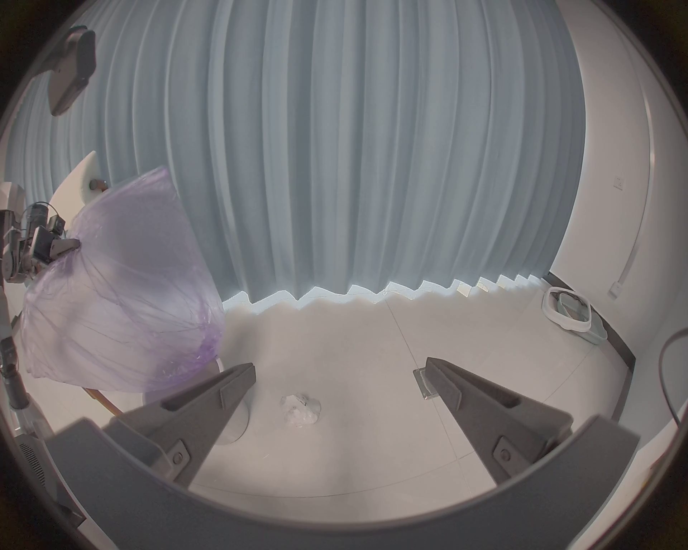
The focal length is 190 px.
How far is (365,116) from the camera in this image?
0.52 m

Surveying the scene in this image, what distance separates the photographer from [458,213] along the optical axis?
734 millimetres

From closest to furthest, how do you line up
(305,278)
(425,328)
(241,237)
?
(241,237) < (425,328) < (305,278)

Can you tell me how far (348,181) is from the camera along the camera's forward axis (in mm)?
612

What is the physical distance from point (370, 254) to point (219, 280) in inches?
28.14

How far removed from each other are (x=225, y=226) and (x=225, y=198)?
0.589ft

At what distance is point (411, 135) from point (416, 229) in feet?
1.28

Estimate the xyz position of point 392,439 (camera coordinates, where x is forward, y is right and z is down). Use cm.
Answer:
(40.9, 14.0, 45.8)

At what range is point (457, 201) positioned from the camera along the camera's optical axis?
70.3 cm

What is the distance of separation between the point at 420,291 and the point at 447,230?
35.5cm

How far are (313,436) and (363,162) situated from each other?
907 mm

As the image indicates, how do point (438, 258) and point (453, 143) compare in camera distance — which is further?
point (438, 258)

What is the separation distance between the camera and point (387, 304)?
2.924ft

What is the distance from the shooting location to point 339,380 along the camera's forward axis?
57.6 centimetres

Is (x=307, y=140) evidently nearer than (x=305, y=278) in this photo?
Yes

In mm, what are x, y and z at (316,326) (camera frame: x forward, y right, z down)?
(779, -111, 215)

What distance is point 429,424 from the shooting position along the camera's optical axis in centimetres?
43.2

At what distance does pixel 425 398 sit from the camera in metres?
0.50

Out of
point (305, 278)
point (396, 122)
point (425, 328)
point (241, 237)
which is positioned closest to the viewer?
point (396, 122)

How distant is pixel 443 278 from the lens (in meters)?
0.93

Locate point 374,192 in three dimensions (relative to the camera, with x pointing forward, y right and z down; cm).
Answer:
(68.3, 12.4, -32.5)

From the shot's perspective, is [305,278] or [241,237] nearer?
[241,237]

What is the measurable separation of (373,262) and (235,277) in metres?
0.68
